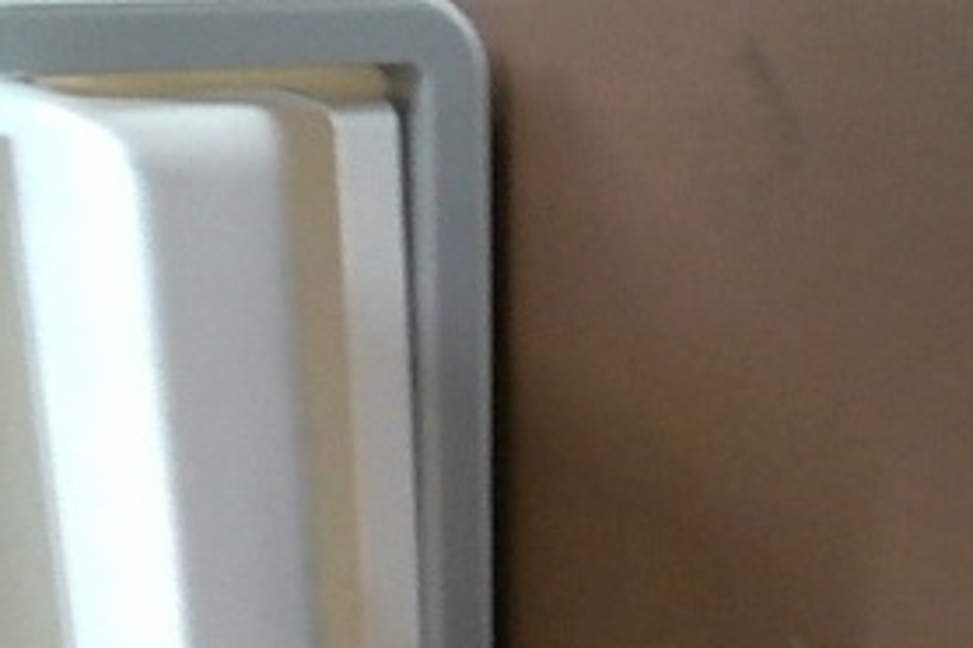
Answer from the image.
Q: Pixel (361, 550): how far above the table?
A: It's 2.8 cm up.
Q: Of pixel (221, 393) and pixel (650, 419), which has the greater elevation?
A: Pixel (221, 393) is higher.
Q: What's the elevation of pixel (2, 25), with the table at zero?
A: It's 8.9 cm up.
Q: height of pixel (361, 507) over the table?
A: It's 2.8 cm up.
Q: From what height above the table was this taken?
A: It's 11.4 cm up.
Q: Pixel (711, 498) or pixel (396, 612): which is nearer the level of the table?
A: Pixel (711, 498) is lower.
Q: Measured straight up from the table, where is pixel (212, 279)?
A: It's 7.6 cm up.
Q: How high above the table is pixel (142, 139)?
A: Its height is 8.2 cm.
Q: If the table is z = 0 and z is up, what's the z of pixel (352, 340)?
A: It's 2.8 cm up.
